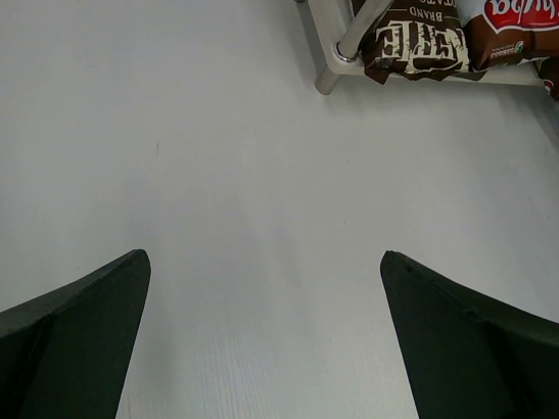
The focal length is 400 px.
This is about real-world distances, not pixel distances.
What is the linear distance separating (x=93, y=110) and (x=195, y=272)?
0.650 feet

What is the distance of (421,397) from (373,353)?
312mm

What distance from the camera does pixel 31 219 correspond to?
1.138 feet

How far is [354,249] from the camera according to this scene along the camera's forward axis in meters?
0.44

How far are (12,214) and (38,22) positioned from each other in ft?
0.73

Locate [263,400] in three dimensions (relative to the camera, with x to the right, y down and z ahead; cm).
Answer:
(-1.5, 17.0, 35.5)

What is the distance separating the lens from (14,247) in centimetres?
33.4

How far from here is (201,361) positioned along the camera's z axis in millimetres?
350

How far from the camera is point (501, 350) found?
7.5 cm

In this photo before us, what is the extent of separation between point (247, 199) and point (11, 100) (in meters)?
0.25

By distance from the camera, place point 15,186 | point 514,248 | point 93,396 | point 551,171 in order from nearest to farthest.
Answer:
point 93,396
point 15,186
point 514,248
point 551,171

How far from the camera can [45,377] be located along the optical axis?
3.12 inches

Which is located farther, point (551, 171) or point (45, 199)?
point (551, 171)

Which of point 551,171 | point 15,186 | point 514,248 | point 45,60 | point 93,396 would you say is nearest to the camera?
point 93,396

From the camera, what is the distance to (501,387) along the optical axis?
75mm

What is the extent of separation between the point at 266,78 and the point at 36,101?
0.838 feet

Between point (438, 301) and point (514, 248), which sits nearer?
point (438, 301)

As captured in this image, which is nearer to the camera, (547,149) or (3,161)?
(3,161)

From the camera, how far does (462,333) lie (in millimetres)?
90

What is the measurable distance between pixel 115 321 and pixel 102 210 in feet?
0.93

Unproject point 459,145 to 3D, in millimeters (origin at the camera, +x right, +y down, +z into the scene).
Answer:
(255, -91, 565)

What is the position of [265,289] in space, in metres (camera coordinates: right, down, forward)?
(-0.014, 0.079, 0.393)

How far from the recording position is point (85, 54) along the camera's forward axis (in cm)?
42.5
